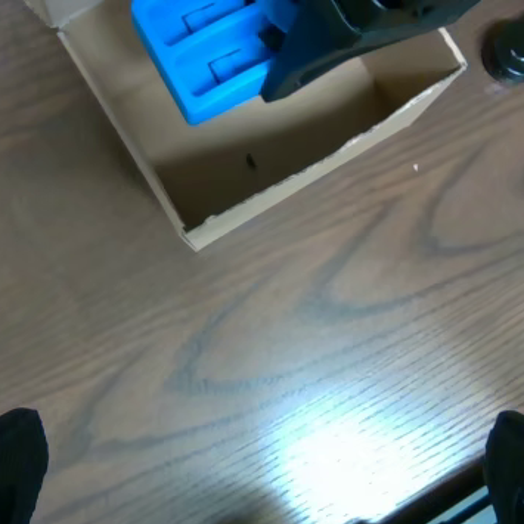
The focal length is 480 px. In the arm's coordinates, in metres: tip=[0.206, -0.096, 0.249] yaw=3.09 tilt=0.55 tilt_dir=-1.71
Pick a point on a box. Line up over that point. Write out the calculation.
Box: at (223, 167)
Spot straight below the gripper: (241, 345)
Gap right in the picture ≈ -0.015 m
Gap up in the picture ≈ 0.133 m
Picture right, in the arm's axes = (cos(yaw), sin(yaw)) = (cos(3.09), sin(3.09)) = (-0.999, 0.052)
Picture up, in the arm's axes = (-sin(yaw), cos(yaw)) = (-0.052, -0.999)
Move = gap right * picture right + gap up * picture up = -0.015 * (-0.999, 0.052) + 0.133 * (-0.052, -0.999) = (0.008, -0.134) m
Goal = tip + move = (0.206, -0.096) + (0.008, -0.134) = (0.214, -0.230) m
Length of the move = sqrt(0.008^2 + (-0.134)^2) = 0.134 m
Already lined up (within 0.02 m)? 0.134 >= 0.02, so no
